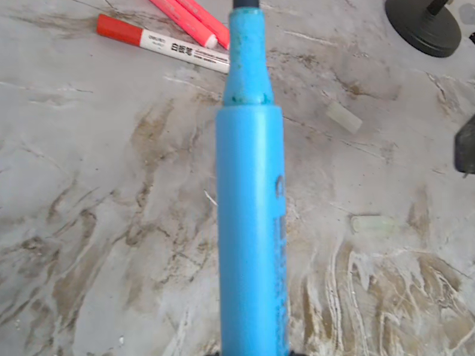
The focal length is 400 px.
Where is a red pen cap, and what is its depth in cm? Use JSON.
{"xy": [109, 27], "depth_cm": 35.1}
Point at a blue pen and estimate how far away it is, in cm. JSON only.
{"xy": [249, 120], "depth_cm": 8.5}
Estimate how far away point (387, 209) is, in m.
0.38
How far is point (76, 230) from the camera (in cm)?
26.9
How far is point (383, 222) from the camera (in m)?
0.37
